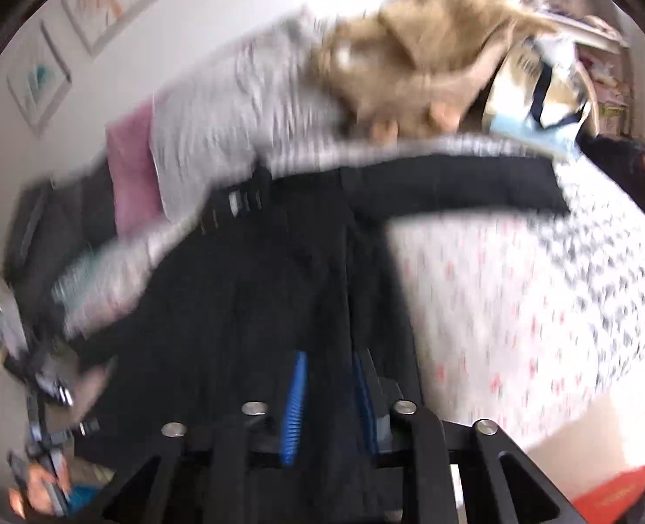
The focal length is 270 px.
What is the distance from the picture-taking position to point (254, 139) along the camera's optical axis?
2.834ft

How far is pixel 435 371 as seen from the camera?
253 millimetres

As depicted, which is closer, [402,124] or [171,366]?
[171,366]

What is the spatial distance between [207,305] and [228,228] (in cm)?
21.1

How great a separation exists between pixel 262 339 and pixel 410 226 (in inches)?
10.75

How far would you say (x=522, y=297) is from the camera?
257 mm

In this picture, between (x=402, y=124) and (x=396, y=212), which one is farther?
(x=402, y=124)

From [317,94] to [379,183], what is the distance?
565 mm

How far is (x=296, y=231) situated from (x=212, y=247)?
22.2 centimetres

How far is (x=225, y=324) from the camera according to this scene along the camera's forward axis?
0.42 metres

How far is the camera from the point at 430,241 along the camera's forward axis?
1.157 ft

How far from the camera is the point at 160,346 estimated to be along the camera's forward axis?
1.468ft

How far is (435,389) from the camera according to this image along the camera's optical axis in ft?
0.79

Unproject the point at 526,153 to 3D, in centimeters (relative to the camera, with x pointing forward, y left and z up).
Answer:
(39.5, -39.7, 22.5)

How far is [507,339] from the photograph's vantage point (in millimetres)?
237

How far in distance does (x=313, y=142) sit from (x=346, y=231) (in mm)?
559

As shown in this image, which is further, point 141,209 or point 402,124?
point 141,209

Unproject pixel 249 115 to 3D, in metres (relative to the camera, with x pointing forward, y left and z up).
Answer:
(0.823, 0.255, 0.510)

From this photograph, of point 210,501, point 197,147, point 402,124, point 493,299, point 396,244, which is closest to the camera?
point 210,501

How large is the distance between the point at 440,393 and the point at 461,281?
0.450ft

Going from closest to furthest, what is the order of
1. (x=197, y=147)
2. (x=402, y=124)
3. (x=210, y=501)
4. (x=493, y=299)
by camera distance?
1. (x=210, y=501)
2. (x=493, y=299)
3. (x=402, y=124)
4. (x=197, y=147)

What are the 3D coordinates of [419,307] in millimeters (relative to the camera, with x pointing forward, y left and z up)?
(306, -115, -53)

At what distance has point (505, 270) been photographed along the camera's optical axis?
0.29 m
